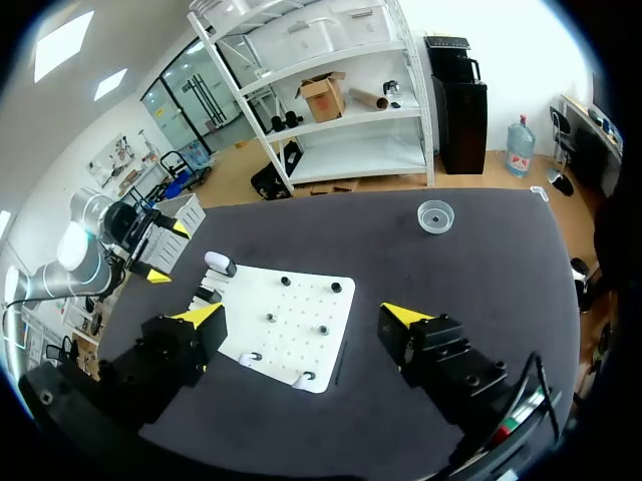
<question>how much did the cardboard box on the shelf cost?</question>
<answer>can't tell from the photo</answer>
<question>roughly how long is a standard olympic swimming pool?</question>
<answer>it's 50 metres long.</answer>
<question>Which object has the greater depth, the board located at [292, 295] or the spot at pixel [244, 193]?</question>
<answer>In terms of distance to the camera, between the board located at [292, 295] and the spot at pixel [244, 193] the larger belongs to the spot at pixel [244, 193].</answer>
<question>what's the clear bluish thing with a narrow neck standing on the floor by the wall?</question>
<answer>it's a large water jug.</answer>
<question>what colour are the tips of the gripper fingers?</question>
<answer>yellow</answer>
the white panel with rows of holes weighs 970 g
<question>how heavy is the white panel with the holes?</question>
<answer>970 g</answer>
